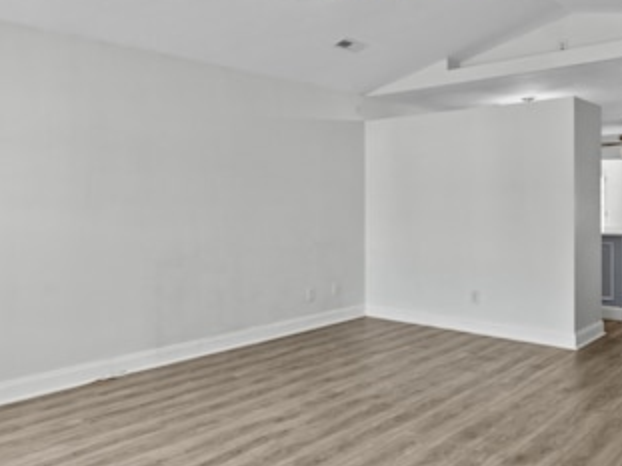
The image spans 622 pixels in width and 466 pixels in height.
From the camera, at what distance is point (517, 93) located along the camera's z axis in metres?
7.09

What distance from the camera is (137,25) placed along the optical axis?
4141 millimetres

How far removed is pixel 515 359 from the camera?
5.26 m

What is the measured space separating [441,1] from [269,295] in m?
2.87

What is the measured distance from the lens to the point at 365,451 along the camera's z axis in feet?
10.9

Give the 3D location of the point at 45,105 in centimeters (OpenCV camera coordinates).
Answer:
(-178, -86, 391)

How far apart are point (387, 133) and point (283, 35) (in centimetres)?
216

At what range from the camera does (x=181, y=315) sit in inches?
193

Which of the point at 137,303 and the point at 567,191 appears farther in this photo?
the point at 567,191

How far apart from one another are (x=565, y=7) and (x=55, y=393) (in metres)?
5.05

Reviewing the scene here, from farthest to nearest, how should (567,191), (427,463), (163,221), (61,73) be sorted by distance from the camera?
(567,191), (163,221), (61,73), (427,463)

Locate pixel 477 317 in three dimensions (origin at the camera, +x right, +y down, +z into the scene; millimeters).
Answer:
(1553, 793, 6200)

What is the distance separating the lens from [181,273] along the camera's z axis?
4.89 m

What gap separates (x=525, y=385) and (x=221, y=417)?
2.18 metres

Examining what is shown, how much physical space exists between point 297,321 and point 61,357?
8.08 feet

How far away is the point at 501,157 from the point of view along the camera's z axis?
6043 millimetres

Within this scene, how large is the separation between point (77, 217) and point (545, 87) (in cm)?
504

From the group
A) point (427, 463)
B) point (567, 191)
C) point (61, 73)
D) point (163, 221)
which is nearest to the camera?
point (427, 463)

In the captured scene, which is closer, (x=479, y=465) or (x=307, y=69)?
(x=479, y=465)

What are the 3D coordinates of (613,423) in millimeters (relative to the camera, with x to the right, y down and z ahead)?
(1717, 1089, 3867)

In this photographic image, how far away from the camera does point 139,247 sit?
15.0ft

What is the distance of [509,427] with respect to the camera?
3739 millimetres

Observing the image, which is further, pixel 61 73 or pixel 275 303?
pixel 275 303
